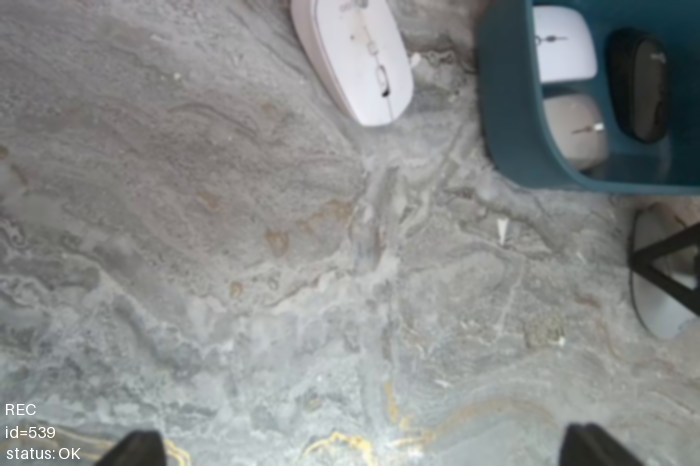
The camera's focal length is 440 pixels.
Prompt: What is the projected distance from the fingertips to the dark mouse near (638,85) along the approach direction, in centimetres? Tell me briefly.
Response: Along the tool axis, the dark mouse near (638,85) sits beyond the tool tip by 30.7cm.

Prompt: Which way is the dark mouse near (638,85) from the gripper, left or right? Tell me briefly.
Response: The dark mouse near (638,85) lies to the gripper's right.

